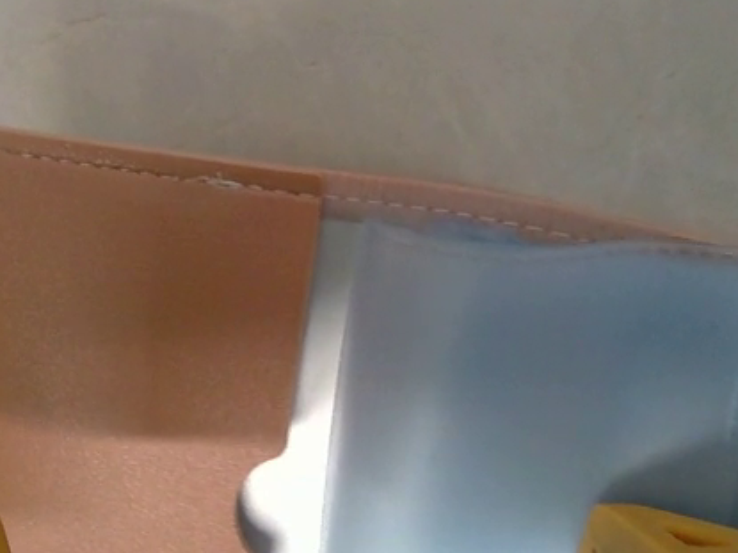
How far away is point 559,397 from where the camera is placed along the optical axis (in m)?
0.093

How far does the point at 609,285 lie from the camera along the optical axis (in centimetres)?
8.8

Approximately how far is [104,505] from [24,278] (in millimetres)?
40

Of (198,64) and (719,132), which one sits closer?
(719,132)

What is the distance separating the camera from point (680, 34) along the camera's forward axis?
83mm

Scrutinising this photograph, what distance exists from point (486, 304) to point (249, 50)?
52mm

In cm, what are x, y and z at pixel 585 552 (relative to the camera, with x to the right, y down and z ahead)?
(2.9, 3.7, 9.7)

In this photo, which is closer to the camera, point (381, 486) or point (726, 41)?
point (726, 41)

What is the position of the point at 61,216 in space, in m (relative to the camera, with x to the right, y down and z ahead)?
(-0.043, -0.009, 0.094)

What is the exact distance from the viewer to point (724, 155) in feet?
0.277

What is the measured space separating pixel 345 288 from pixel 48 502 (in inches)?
2.44

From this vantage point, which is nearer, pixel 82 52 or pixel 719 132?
pixel 719 132

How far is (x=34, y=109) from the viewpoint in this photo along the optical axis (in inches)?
4.95

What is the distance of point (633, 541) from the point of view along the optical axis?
85mm

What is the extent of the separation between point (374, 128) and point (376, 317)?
0.027 metres

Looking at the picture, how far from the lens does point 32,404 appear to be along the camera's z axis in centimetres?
10.4

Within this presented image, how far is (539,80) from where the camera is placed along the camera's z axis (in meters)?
0.090

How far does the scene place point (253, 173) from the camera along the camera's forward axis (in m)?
0.093

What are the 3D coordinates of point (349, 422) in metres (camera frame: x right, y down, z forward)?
(-0.003, 0.022, 0.103)

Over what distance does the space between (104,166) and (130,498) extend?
0.054 metres

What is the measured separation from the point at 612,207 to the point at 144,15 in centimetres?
7.7
